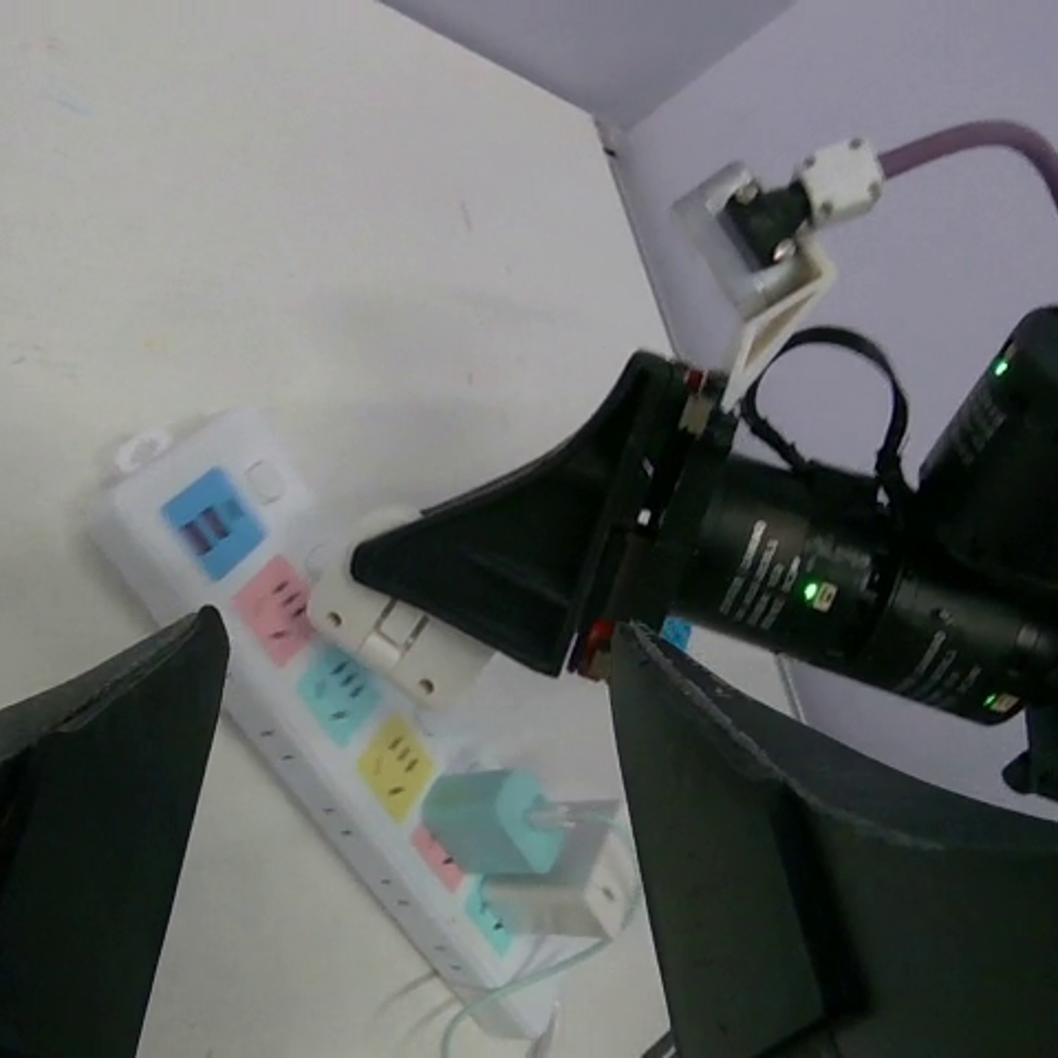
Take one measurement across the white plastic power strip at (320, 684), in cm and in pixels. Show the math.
Actual size ≈ 29.0 cm
Endpoints: (146, 434), (521, 974)
Size in pixels = sqrt((521 - 146)^2 + (974 - 434)^2) = 657 px
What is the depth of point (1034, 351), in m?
0.198
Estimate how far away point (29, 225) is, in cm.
36.0
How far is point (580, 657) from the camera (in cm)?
26.3
